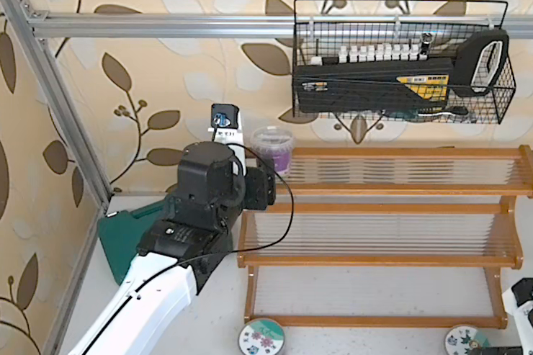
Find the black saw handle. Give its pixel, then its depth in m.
(473, 44), 0.841 m
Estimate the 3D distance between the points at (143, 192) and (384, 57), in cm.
69.2
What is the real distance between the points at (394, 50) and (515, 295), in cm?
43.8
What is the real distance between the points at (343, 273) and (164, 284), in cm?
59.8
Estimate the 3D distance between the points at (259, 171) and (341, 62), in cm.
26.9
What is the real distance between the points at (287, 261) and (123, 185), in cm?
56.6
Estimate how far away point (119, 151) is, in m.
1.181
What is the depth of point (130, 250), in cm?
109.2
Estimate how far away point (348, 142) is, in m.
1.155
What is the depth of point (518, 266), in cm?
90.5
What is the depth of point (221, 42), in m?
0.975
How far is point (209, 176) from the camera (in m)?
0.590
